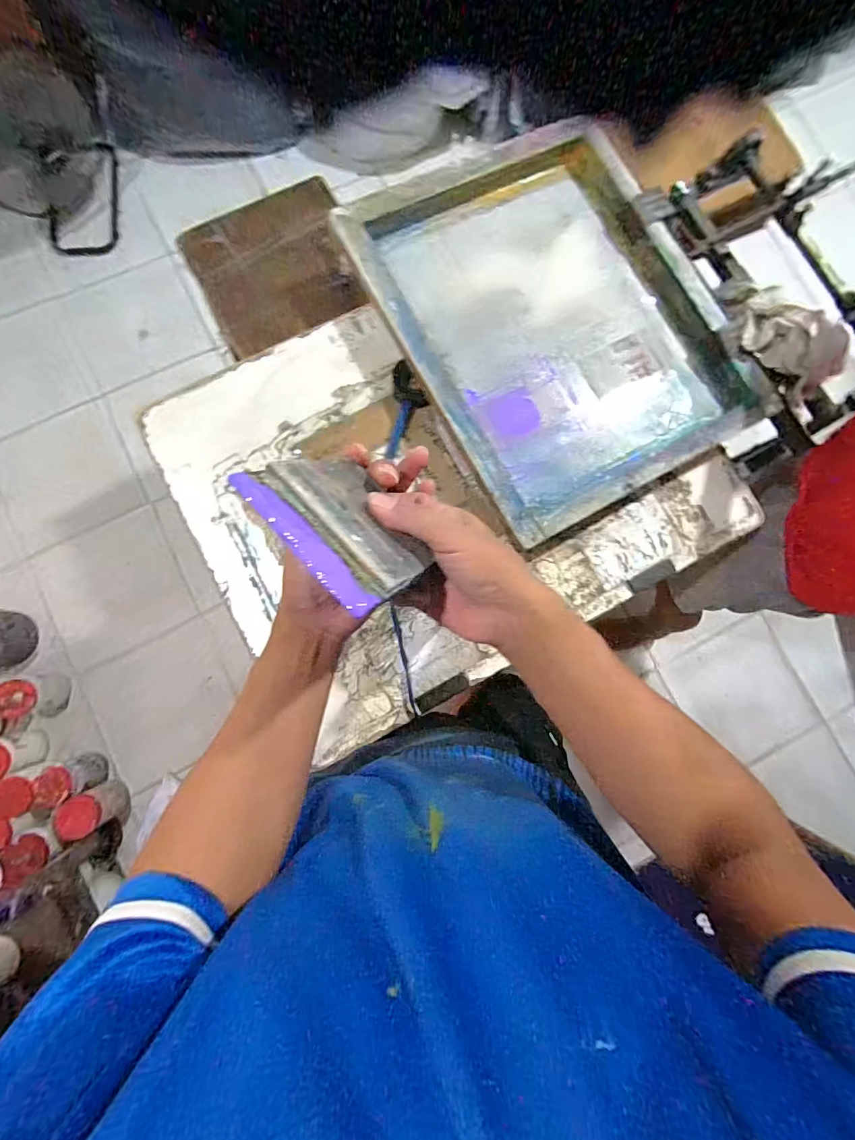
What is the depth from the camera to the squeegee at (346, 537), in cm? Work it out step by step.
Opposite edges: (228, 479), (439, 577)
Real size across the line of sight ≈ 14.8 cm
Apparent size = √((439 - 228)² + (577 - 479)²) = 233 px
Focal length ≈ 450 px
Depth = focal length · real size / apparent size = 450 · 14.8 / 233 = 28.6 cm
